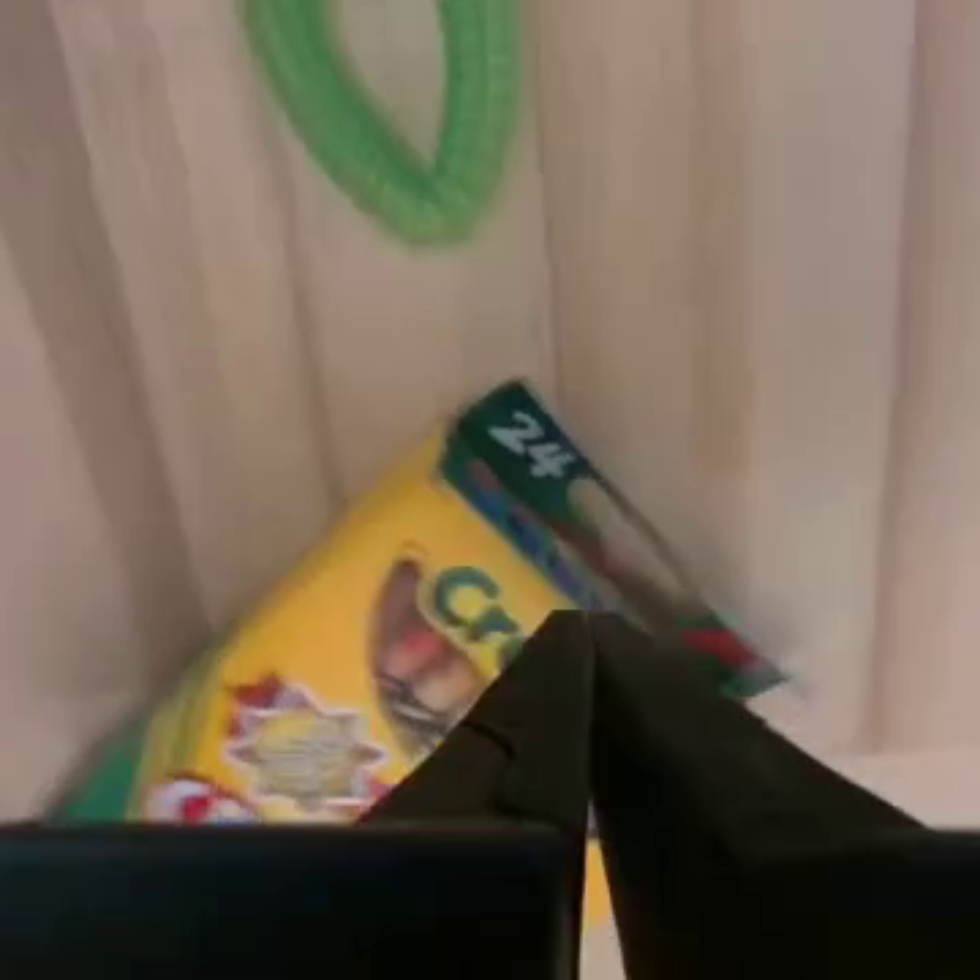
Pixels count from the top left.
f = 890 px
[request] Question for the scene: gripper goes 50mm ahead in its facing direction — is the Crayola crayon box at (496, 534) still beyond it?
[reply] No
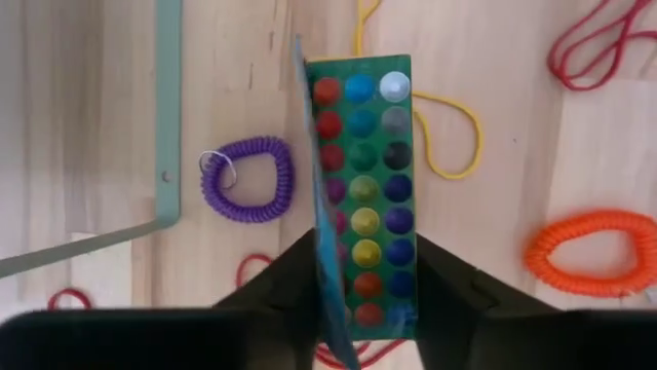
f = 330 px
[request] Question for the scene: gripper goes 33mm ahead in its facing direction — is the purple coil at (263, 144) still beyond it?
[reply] Yes
